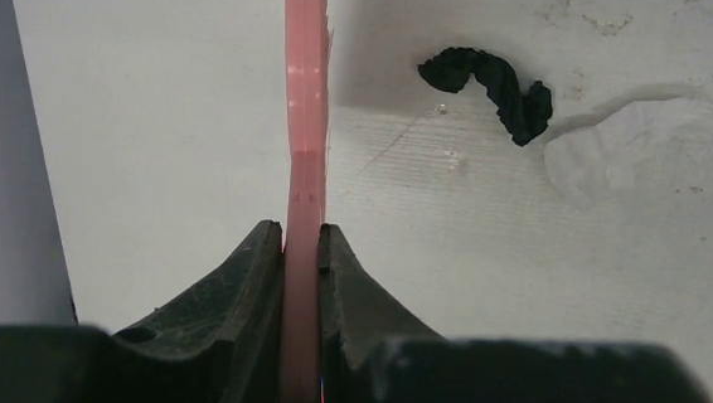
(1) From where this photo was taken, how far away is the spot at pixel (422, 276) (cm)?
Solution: 32.5 cm.
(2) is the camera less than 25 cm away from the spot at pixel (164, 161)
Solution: No.
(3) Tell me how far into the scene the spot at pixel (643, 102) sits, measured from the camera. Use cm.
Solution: 25.1 cm.
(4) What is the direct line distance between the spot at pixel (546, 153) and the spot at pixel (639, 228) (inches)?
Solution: 2.3 in.
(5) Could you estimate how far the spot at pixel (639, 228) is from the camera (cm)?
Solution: 27.4 cm.
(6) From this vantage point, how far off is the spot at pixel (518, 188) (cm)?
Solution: 28.5 cm.
